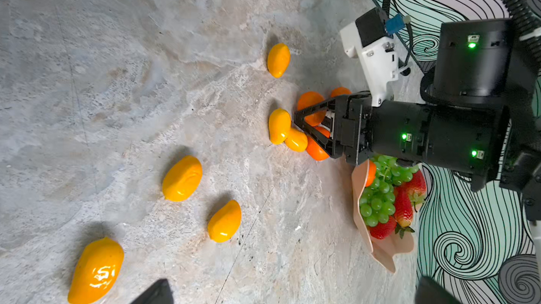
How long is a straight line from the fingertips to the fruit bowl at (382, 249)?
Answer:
0.399 metres in a straight line.
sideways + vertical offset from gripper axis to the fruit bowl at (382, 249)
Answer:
Shift 0.152 metres to the right and 0.268 metres down.
